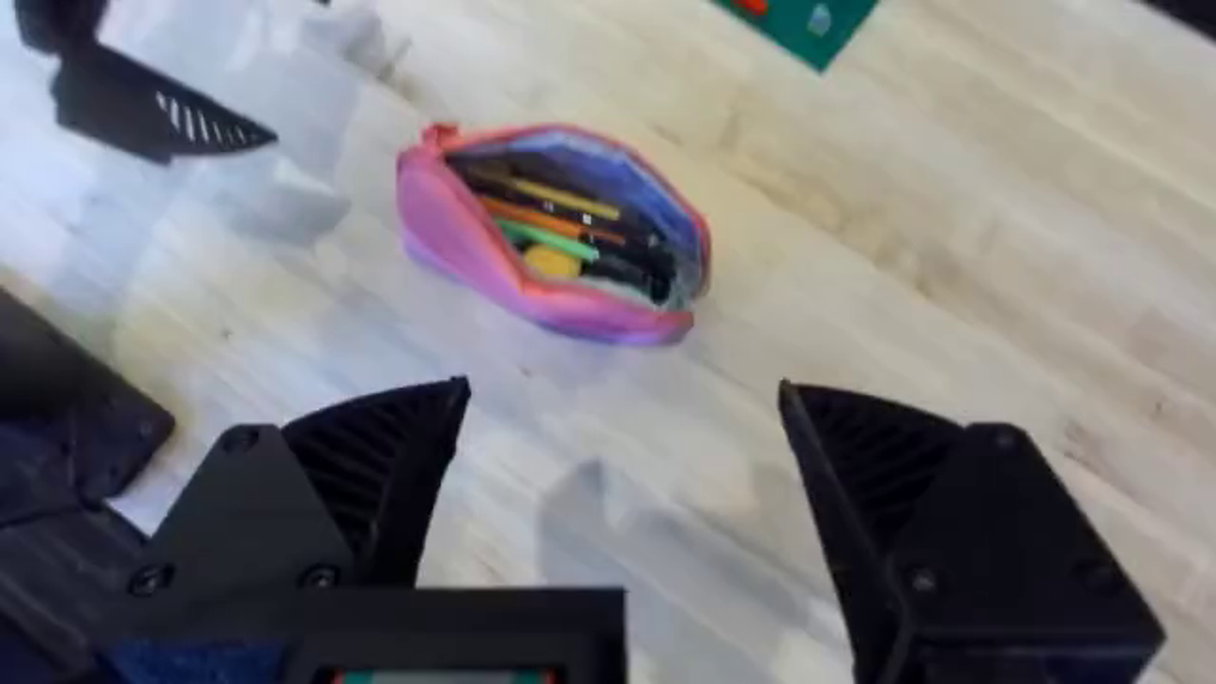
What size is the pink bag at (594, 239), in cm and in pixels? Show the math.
Real size ≈ 21.5 cm
Endpoints: (398, 164), (707, 282)
Size in the image = √((707 - 398)² + (282 - 164)²) = 331 px
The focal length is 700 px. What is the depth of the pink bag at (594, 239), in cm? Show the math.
Depth = focal length × real size / size in the image = 700 × 21.5 / 331 = 45.5 cm
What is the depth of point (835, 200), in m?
0.524
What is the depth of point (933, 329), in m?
0.505
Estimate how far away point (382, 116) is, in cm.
53.4
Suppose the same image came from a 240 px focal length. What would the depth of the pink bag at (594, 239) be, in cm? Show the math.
Depth = focal length × real size / size in the image = 240 × 21.5 / 331 = 15.6 cm
